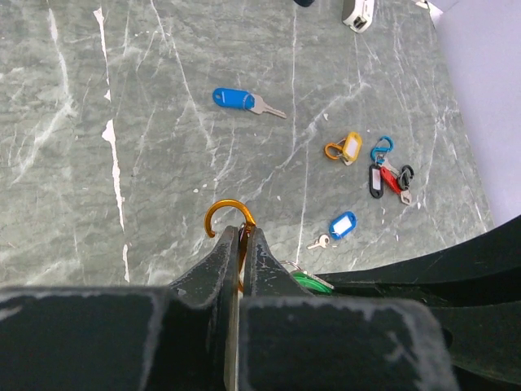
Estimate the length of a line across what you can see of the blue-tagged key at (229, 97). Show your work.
Physical size ≈ 4.8 cm
Edges: (212, 95), (254, 101)
Apparent size = sqrt((254 - 212)^2 + (101 - 95)^2) = 42 px
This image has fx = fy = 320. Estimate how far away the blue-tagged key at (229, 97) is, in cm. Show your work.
Depth = focal length * physical size / apparent size = 320 * 4.8 / 42 = 36.6 cm
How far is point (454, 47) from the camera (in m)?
0.656
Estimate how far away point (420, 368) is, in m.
0.030
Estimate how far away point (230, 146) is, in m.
0.338
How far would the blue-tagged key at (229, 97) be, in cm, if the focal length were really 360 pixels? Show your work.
Depth = focal length * physical size / apparent size = 360 * 4.8 / 42 = 41.1 cm
